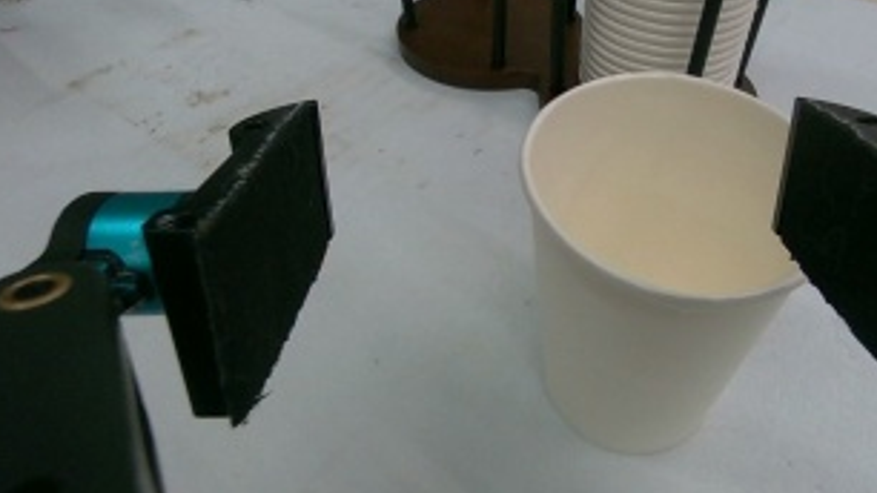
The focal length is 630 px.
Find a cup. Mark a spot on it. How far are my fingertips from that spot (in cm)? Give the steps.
Where the fingertips would meet: pixel (553, 207), depth ~ 11.2 cm
Cup: pixel (666, 156), depth ~ 17.9 cm
Forward = object depth - fingertip depth = 17.9 - 11.2 = 6.7 cm
Right of the fingertips ~ 3.8 cm
Down from the fingertips ~ -1.1 cm
Straight-line distance = sqrt(forward**2 + right**2 + down**2) = sqrt(6.7**2 + 3.8**2 + (-1.1)**2) = 7.8 cm
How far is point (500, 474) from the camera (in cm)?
17.8
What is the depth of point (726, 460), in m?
0.181
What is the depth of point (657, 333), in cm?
13.4
